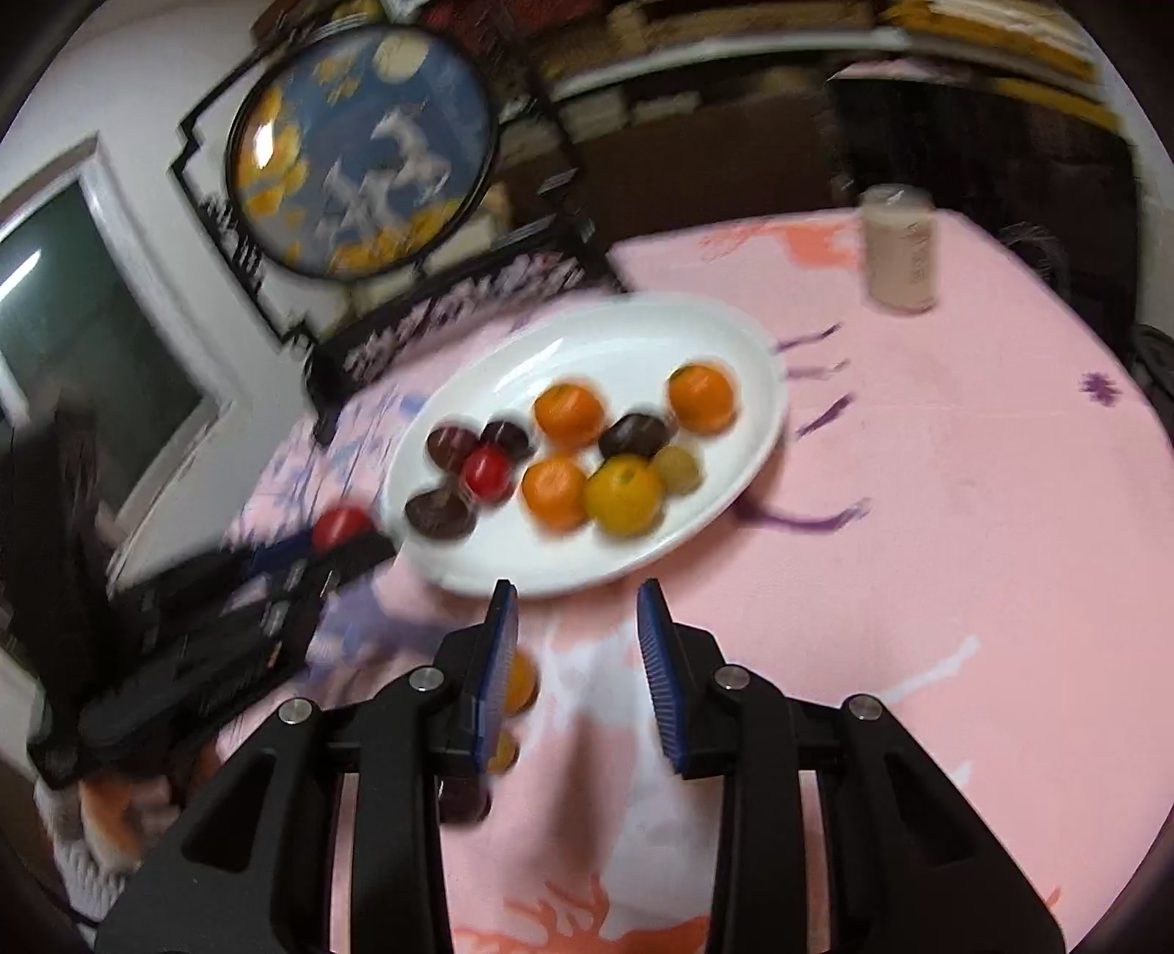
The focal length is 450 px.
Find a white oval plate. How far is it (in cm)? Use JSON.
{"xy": [625, 343], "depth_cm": 33.8}
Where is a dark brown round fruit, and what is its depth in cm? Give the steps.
Pixel: (642, 435)
Edge pixels: (601, 436), (670, 435)
Apparent span = sqrt((670 - 601)**2 + (436 - 435)**2) = 69 px
Actual span ~ 3.5 cm
Distance = focal length * actual span / apparent span = 450 * 3.5 / 69 = 22.8 cm
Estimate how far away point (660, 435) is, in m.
0.22
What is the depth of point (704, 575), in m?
0.20
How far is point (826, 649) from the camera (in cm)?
15.1
